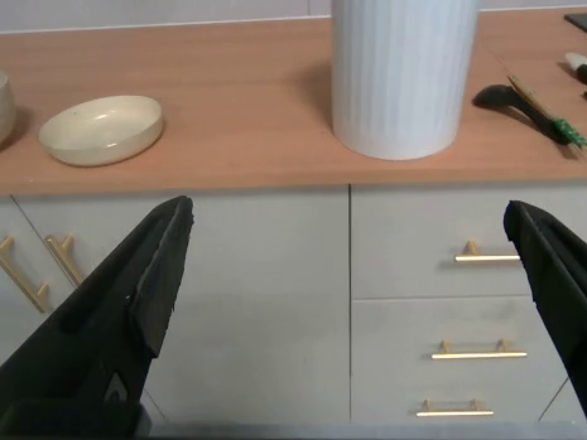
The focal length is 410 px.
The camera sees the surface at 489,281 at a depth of 54.1 centimetres.
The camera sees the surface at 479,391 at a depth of 75.8 centimetres.
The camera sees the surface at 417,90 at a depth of 36.8 centimetres.
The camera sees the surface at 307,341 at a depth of 65.9 centimetres.
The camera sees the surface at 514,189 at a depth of 43.0 centimetres.
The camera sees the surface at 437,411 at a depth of 80.2 centimetres.
